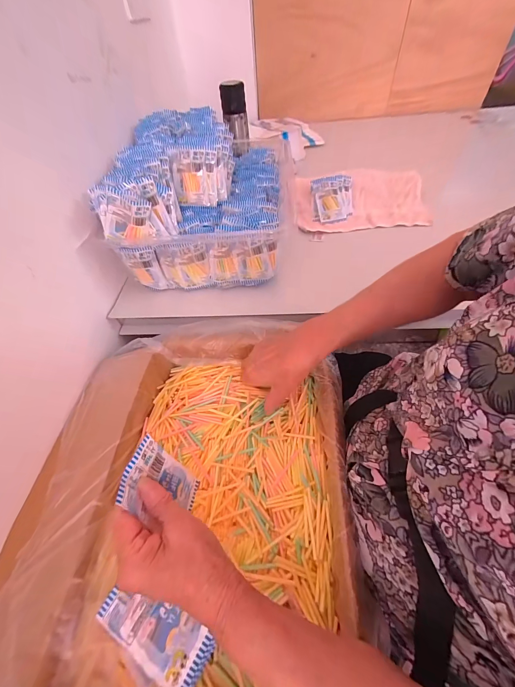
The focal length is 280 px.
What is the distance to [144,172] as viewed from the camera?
474 millimetres

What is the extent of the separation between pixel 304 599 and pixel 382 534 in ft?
0.344

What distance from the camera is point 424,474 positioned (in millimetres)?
217

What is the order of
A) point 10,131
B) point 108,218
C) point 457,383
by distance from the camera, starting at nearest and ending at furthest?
point 457,383 → point 108,218 → point 10,131

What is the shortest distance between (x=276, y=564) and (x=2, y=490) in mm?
476

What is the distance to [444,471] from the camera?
209mm

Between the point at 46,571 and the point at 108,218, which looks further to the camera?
the point at 108,218

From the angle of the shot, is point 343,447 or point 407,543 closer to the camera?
point 407,543

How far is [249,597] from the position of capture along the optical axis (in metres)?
0.217

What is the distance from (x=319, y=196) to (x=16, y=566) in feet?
2.638

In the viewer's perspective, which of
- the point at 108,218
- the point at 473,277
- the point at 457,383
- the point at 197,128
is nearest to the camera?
the point at 457,383

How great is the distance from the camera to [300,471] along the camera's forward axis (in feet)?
1.190

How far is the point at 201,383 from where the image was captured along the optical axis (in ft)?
1.495

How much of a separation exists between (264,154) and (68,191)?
2.247 ft

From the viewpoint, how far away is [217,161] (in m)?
0.520

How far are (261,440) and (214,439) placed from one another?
6.9 centimetres

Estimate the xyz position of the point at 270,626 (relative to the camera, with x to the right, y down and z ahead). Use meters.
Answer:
(0.010, 0.210, 0.205)

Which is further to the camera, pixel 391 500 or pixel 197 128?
pixel 197 128

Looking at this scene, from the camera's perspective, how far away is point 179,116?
0.622 meters

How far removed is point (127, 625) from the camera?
257mm

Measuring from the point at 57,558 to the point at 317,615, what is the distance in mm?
266

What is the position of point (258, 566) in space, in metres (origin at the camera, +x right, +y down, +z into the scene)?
(0.001, 0.238, 0.294)

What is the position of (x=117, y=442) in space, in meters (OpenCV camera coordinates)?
(-0.177, 0.125, 0.350)
